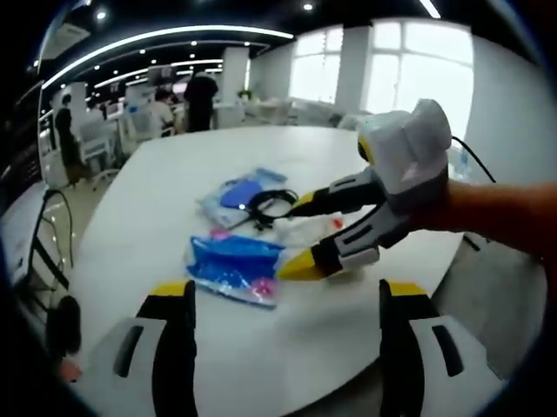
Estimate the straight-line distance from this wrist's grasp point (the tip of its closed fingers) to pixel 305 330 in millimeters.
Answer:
117

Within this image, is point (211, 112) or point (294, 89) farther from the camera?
point (294, 89)

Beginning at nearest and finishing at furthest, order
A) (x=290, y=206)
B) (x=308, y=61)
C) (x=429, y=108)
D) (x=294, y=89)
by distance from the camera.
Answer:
1. (x=429, y=108)
2. (x=290, y=206)
3. (x=308, y=61)
4. (x=294, y=89)

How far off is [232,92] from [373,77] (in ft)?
13.843

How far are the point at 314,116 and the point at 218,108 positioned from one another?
5.189 ft

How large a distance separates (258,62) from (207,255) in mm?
6632

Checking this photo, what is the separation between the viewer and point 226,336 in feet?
0.531

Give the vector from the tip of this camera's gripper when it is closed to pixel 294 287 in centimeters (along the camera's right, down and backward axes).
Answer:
(1.4, 6.5, -10.8)

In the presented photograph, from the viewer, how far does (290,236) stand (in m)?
0.304

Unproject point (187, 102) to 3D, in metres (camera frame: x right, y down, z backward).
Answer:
(-1.402, -1.440, -2.068)

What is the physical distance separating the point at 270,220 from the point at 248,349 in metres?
0.215

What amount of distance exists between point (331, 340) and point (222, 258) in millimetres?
174

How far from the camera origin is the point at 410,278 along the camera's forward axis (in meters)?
0.245

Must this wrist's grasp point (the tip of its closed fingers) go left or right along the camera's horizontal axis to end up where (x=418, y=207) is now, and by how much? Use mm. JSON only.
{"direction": "right", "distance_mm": 109}

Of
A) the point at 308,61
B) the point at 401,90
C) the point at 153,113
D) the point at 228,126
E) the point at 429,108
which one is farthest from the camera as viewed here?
the point at 308,61

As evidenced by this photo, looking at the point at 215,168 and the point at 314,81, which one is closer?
the point at 215,168

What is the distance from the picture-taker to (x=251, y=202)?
14.33 inches

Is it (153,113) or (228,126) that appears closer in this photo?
(153,113)

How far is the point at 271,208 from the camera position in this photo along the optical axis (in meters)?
0.375

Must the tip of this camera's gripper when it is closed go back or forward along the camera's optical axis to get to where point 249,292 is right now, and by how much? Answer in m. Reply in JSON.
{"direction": "forward", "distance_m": 0.092}

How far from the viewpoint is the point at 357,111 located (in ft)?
8.615

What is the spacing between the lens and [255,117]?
307.4cm

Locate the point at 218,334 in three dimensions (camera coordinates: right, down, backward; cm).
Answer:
(-7.7, 15.1, -16.2)

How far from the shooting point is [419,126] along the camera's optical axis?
94 millimetres

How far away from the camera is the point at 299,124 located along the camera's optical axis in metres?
2.834

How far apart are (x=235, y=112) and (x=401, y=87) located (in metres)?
2.693

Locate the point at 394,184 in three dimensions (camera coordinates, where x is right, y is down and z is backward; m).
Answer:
(0.078, -0.013, -0.116)
